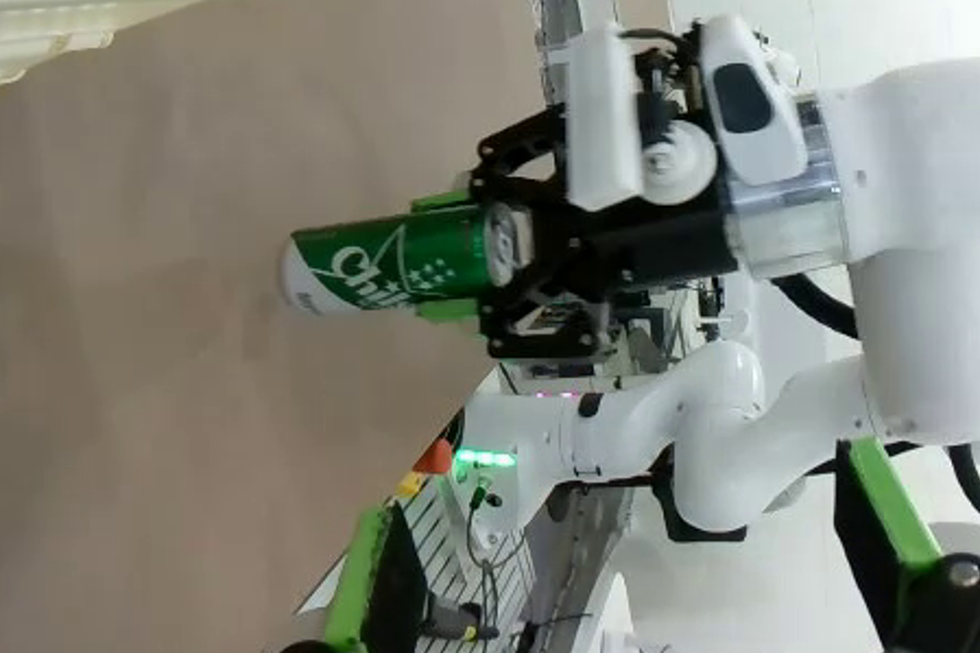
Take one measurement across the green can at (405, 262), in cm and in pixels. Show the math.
Real size ≈ 4.9 cm
Edge pixels: (398, 216), (412, 304)
Apparent size = √((412 − 398)² + (304 − 216)²) = 89 px
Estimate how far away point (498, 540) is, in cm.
100.8
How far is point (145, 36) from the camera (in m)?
0.369
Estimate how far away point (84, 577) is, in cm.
30.6
